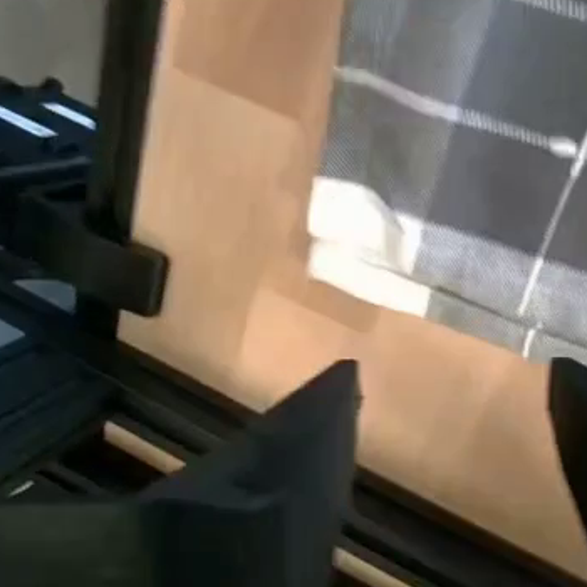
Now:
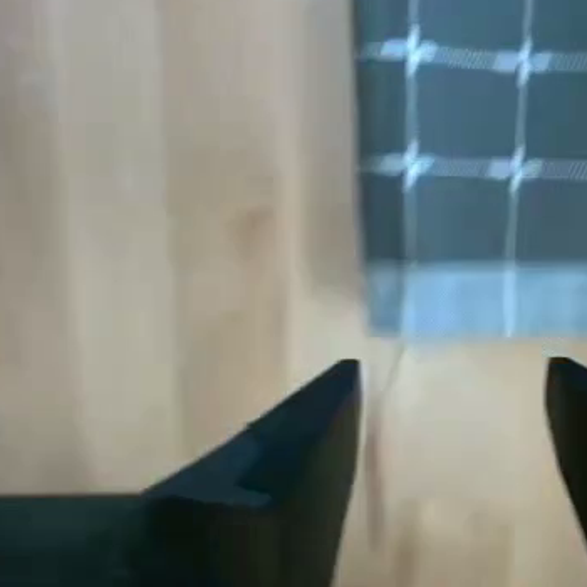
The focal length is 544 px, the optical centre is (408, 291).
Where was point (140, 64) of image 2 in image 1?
out of view
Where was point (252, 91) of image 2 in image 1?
out of view
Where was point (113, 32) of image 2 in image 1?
out of view
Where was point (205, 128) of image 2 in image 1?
out of view
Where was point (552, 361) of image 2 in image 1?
on the gripper
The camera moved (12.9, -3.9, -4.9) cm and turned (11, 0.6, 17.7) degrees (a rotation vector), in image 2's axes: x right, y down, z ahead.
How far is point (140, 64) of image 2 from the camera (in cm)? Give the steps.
In image 1: out of view, so can't triangulate
Estimated depth ≈ 19.0 cm
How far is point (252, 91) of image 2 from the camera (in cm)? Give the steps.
In image 1: out of view, so can't triangulate
Estimated depth ≈ 18.4 cm
